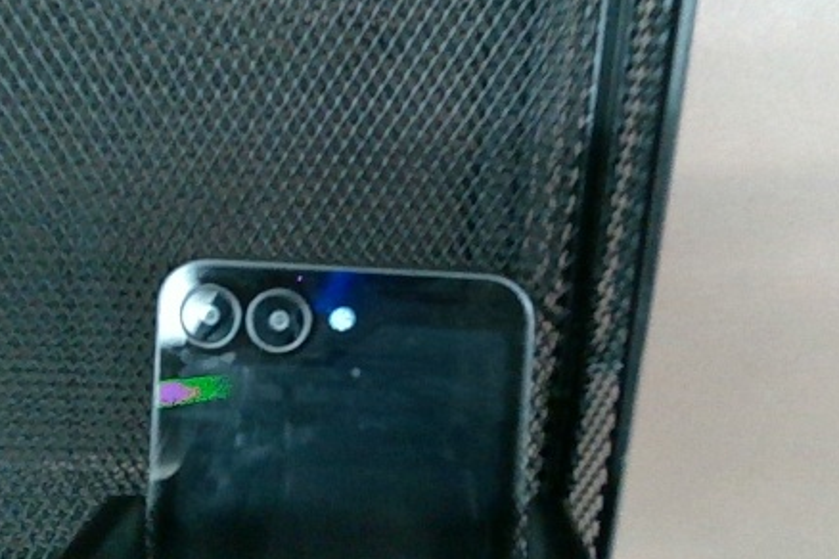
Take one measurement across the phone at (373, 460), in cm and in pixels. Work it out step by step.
Physical size ≈ 7.0 cm
Edge pixels: (153, 450), (520, 468)
Apparent size = √((520 - 153)² + (468 - 450)²) = 367 px
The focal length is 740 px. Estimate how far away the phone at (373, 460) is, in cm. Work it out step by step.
Depth = focal length · physical size / apparent size = 740 · 7.0 / 367 = 14.1 cm
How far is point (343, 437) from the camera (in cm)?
14.0
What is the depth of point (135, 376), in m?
0.28
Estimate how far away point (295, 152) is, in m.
0.27
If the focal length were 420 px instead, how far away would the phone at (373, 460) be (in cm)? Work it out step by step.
Depth = focal length · physical size / apparent size = 420 · 7.0 / 367 = 8.0 cm
